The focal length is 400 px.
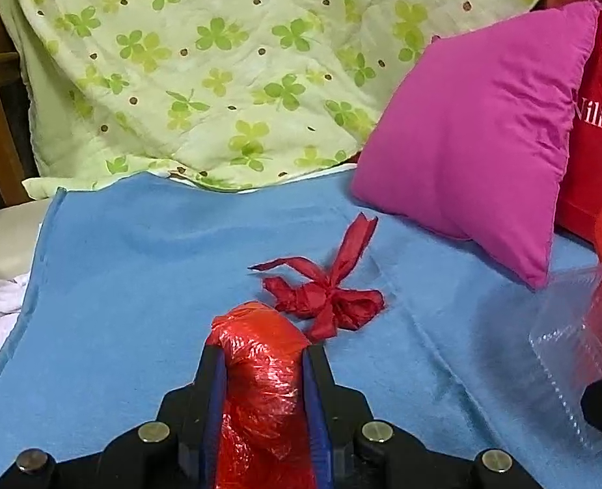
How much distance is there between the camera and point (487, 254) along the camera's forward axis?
0.481 meters

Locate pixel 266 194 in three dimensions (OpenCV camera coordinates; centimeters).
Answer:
(-6.4, -9.4, 74.7)

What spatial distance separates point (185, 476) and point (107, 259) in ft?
1.923

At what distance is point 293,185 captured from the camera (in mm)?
777

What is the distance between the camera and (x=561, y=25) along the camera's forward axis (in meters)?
0.385

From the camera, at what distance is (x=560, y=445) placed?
9.79 inches

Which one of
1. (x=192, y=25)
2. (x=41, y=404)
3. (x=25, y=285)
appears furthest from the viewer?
(x=192, y=25)

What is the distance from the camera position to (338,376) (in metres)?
0.356

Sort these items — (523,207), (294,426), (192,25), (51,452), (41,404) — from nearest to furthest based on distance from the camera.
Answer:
(294,426), (51,452), (41,404), (523,207), (192,25)

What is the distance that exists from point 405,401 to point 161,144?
75.6cm

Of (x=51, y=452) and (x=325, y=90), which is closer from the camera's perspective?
(x=51, y=452)

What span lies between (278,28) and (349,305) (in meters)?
0.812

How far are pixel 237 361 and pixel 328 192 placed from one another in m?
0.627

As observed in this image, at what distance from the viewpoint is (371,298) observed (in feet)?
1.314

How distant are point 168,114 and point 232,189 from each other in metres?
0.242

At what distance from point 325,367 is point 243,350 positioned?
0.026m

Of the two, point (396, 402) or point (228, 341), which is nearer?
point (228, 341)

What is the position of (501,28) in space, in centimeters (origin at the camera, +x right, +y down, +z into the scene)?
(29.8, -31.0, 46.4)

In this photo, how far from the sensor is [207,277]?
52.7 centimetres

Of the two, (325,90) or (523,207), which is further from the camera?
(325,90)

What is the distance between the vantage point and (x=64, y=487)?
0.058m

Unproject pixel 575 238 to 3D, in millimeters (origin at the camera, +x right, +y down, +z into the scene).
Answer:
(412, -11, 494)

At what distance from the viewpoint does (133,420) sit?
0.329m
